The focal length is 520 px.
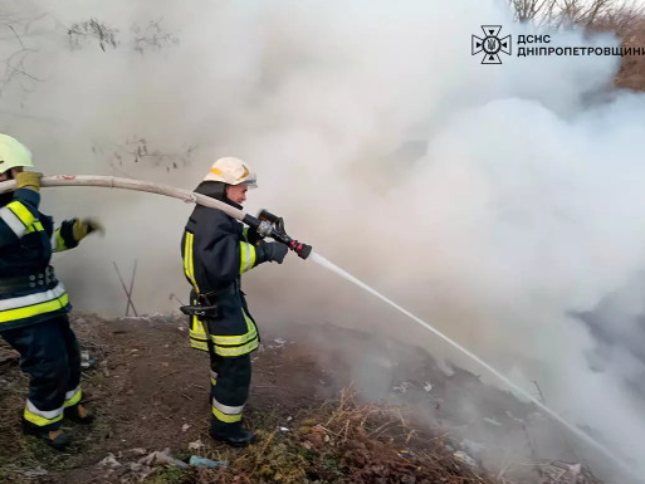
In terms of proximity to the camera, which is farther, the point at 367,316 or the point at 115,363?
the point at 367,316

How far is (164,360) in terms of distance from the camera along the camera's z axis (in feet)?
14.1

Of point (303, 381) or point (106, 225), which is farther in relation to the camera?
point (106, 225)

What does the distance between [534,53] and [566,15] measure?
26.3 ft

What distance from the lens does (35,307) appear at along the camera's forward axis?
2722 mm

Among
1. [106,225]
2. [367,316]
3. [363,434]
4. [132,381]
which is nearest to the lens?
[363,434]

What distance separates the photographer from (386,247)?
6024mm

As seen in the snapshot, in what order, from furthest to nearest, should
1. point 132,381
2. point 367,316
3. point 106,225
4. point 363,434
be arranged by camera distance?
point 106,225 → point 367,316 → point 132,381 → point 363,434

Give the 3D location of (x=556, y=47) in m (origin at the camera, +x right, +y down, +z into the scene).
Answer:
(3.52, -2.93, 8.05)

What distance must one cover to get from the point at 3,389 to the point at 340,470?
2.32m

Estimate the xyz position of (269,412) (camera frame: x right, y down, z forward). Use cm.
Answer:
(-37, 119, 362)

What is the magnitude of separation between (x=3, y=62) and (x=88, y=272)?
283 centimetres

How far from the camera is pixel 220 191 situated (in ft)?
9.51

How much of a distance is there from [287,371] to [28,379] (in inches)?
78.0

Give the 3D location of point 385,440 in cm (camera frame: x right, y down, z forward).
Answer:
(40, 127, 337)

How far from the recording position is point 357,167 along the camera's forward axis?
21.6 ft

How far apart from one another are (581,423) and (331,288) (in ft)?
9.26

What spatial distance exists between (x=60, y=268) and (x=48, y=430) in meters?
4.44

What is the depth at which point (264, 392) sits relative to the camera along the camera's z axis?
3970 mm

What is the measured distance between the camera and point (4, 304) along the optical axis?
2.65m

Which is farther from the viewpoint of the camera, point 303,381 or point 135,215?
point 135,215

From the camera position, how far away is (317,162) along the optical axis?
6567 mm

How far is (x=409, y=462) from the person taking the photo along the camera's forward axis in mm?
3025
